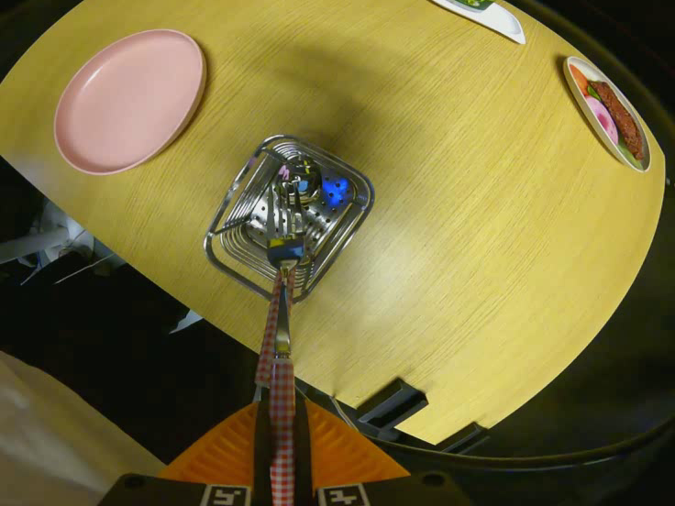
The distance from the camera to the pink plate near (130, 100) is 22.2 cm.
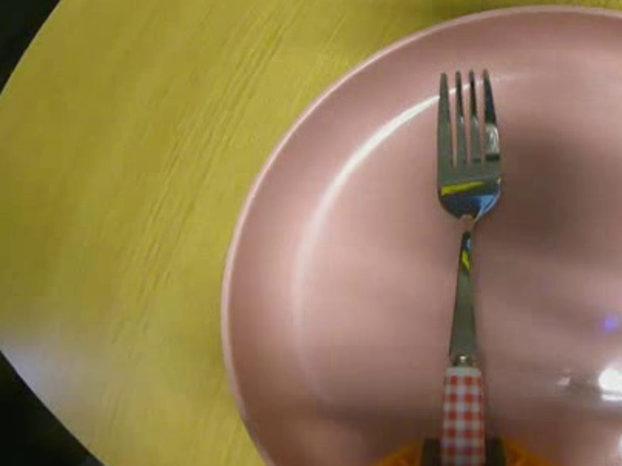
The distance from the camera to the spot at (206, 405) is 19.4 cm.
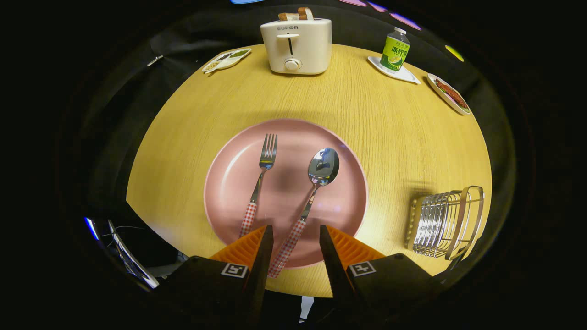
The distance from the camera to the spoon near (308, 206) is 17.0 cm.
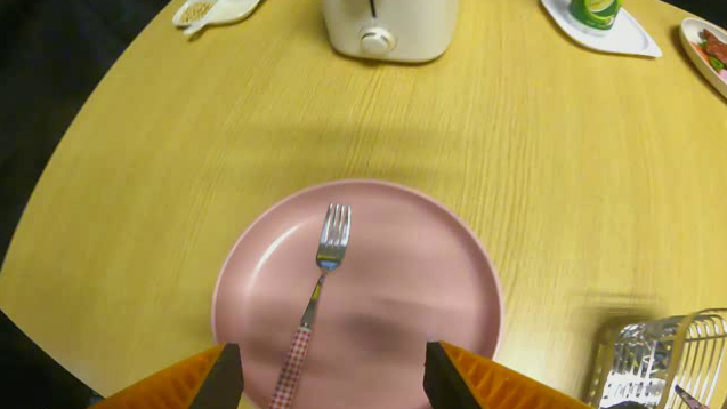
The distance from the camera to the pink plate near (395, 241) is 27.1 cm.
